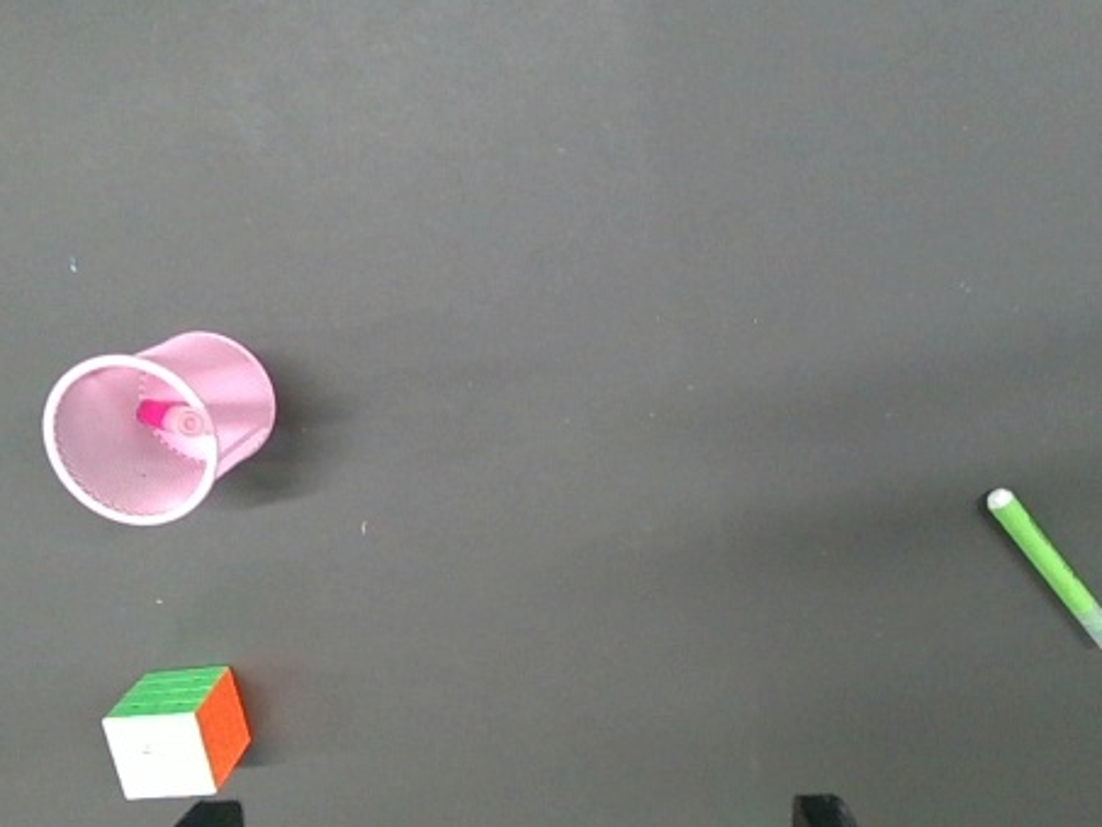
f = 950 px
Query: How wide does the hand have to open to take the small colour cube at [176, 733]? Measure in cm. A rough figure will do. Digits only.
Result: 9
Query: Please estimate how far the pink marker at [169, 419] lies from the small colour cube at [176, 733]. Measure in cm. A rough figure will do. Digits only.
Result: 21
Query: I need to know which is nearer the camera, the pink marker at [169, 419] or the small colour cube at [176, 733].
Result: pink marker
